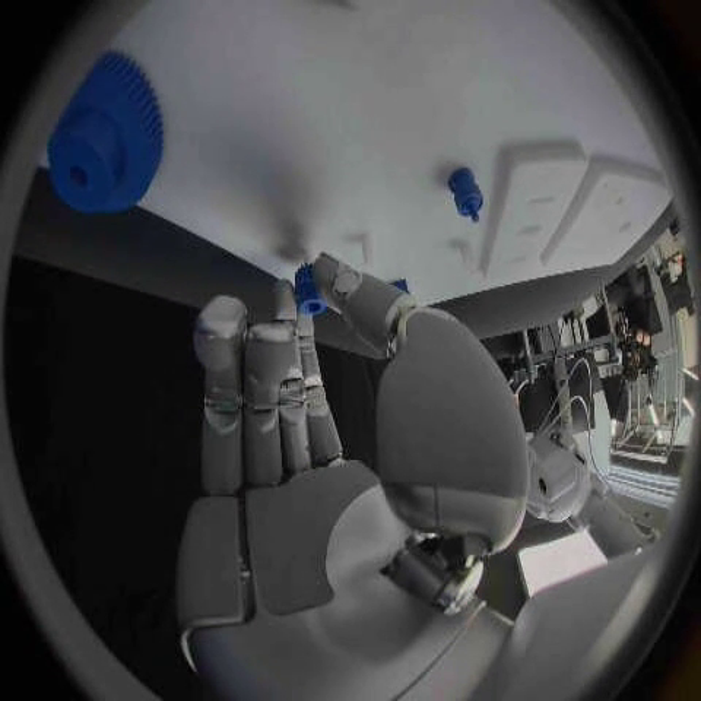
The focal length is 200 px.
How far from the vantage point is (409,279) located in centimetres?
17.4

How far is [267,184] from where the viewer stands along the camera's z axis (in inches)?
2.98

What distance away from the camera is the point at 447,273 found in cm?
16.5

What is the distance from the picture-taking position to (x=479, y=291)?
210 millimetres

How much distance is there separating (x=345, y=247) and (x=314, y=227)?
0.089 feet

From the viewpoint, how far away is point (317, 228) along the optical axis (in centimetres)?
10.8

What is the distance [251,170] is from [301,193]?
26 mm

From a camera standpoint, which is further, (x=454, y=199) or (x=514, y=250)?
(x=514, y=250)

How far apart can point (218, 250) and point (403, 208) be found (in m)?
0.122

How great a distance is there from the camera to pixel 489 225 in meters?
0.100

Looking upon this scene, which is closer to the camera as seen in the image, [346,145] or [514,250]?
[346,145]

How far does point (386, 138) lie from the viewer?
0.199ft

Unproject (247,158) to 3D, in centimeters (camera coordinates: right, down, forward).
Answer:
(-4.1, -6.4, 6.1)

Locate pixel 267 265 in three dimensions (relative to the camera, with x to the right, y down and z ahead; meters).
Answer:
(-0.057, -0.050, 0.134)

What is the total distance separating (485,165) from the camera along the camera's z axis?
0.065m

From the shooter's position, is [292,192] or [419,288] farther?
[419,288]

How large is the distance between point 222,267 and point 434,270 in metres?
0.179

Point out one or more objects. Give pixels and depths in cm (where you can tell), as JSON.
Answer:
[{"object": "short peg", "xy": [465, 192], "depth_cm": 7.0}, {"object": "gear", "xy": [107, 139]}]
